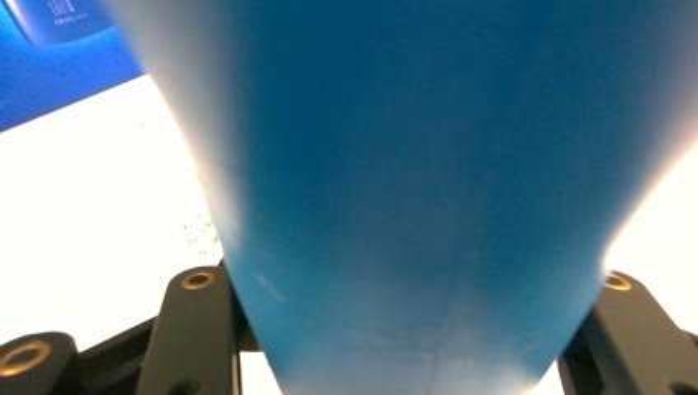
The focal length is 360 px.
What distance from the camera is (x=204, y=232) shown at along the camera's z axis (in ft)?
0.642

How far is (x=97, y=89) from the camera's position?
308mm

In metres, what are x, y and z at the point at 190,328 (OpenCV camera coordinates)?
(-0.028, 0.024, 0.064)

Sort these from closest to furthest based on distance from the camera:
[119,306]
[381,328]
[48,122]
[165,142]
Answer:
1. [381,328]
2. [119,306]
3. [165,142]
4. [48,122]

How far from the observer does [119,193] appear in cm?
22.0

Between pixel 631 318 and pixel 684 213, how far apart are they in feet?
0.589

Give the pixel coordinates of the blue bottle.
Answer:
(410, 165)

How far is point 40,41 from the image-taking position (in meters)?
0.267

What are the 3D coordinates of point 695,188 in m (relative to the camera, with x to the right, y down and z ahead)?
(0.197, -0.005, 0.202)

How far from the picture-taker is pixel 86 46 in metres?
0.289

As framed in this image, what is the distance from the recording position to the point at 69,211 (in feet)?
0.695

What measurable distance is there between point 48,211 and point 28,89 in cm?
12.9

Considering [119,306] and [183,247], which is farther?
[183,247]

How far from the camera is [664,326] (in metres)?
0.064

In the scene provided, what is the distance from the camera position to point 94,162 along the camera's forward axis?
0.799 ft

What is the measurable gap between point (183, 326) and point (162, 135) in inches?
9.24

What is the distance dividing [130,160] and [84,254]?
0.255ft

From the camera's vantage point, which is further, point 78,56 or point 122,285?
point 78,56
